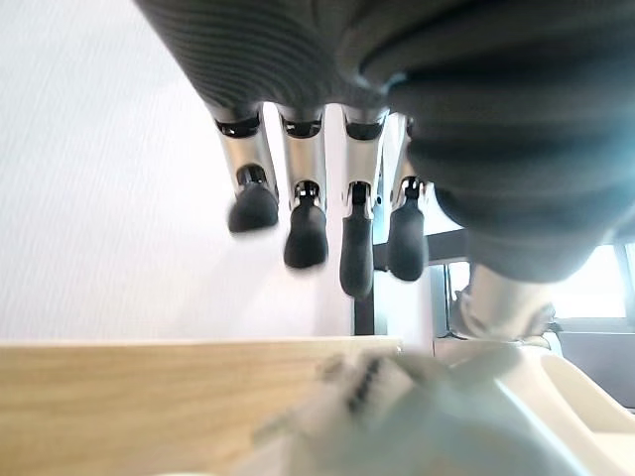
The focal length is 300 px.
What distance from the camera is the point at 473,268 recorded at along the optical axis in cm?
6.3

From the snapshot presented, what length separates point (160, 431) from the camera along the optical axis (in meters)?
0.081

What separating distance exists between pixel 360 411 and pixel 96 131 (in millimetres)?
158

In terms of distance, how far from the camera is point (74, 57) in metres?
0.128

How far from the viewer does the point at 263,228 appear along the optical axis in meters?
0.097

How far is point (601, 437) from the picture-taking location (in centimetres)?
12.0

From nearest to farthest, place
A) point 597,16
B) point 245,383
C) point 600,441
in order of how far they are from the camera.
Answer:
point 597,16, point 245,383, point 600,441

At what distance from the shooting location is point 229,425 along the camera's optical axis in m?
0.065

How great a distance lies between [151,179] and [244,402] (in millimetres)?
126

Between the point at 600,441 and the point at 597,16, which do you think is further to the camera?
the point at 600,441

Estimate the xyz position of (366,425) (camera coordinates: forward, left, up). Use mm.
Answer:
(74, -10, -44)

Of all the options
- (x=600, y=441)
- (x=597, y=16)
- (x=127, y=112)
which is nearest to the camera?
(x=597, y=16)

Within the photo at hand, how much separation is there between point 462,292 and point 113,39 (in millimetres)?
187

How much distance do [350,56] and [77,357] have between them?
9.2 cm

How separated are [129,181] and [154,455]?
0.401 feet

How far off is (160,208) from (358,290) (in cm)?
10.9

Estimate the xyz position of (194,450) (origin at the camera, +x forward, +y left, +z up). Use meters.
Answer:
(0.062, 0.027, -0.043)

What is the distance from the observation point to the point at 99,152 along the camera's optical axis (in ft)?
0.439

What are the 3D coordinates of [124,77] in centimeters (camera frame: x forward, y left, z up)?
(14.2, 9.7, 8.2)

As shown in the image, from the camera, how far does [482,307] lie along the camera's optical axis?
66 mm

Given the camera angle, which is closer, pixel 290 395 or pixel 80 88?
pixel 290 395

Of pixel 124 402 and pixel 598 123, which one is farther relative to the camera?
pixel 124 402

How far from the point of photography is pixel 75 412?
0.073 meters
